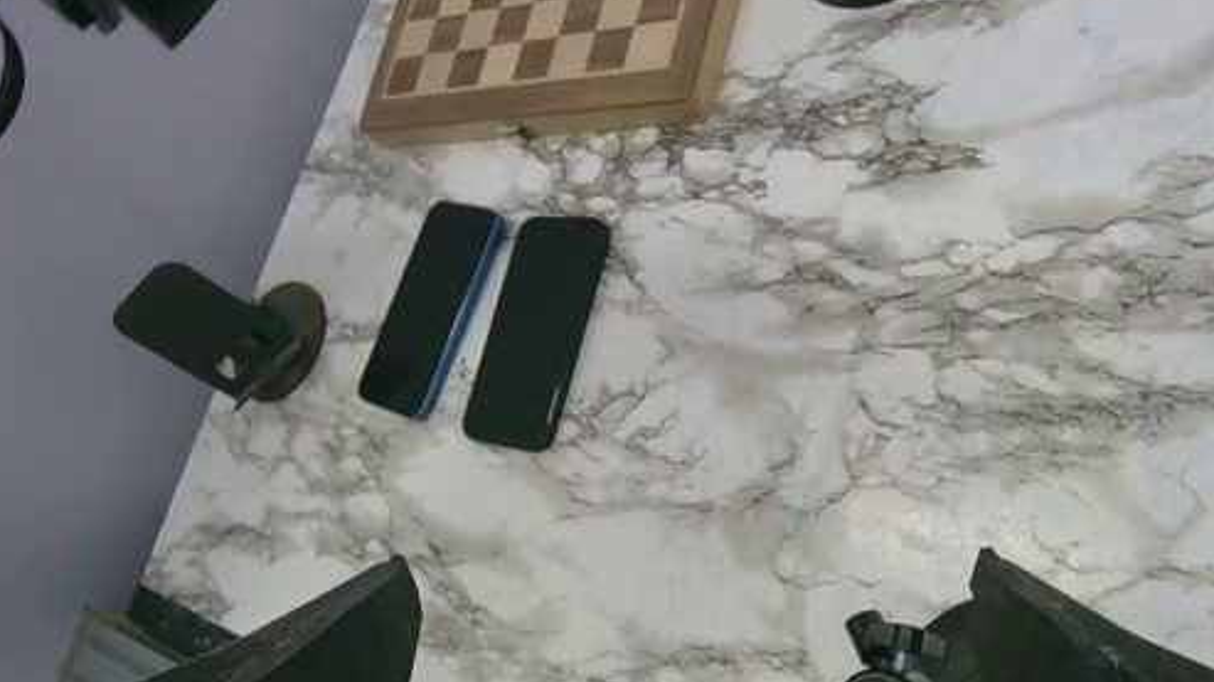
If the black phone at x=557, y=262 were picked up and set down at the short stand at x=240, y=348, it would have traveled across the image to the left.
To place the blue-edged phone at x=459, y=242 at the short stand at x=240, y=348, the robot would have to move it horizontally to the left in the image.
The blue-edged phone at x=459, y=242 is the target; the vertical direction the short stand at x=240, y=348 needs to travel in the image is up.
